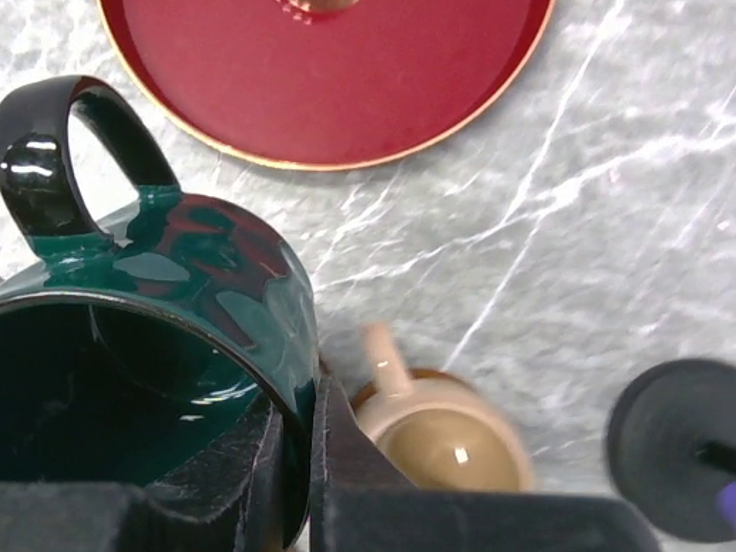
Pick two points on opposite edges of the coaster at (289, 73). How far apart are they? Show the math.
Actual span ~ 24.2 cm
Opposite edges: (131, 75), (516, 75)
Span in pixels = 516 - 131 = 385 px
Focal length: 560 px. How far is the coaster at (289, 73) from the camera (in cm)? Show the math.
Distance = focal length * actual span / span in pixels = 560 * 24.2 / 385 = 35.2 cm
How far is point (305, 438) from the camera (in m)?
0.117
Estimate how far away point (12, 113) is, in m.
0.105
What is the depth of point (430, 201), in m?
0.370
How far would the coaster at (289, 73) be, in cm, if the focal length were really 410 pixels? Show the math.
Distance = focal length * actual span / span in pixels = 410 * 24.2 / 385 = 25.8 cm
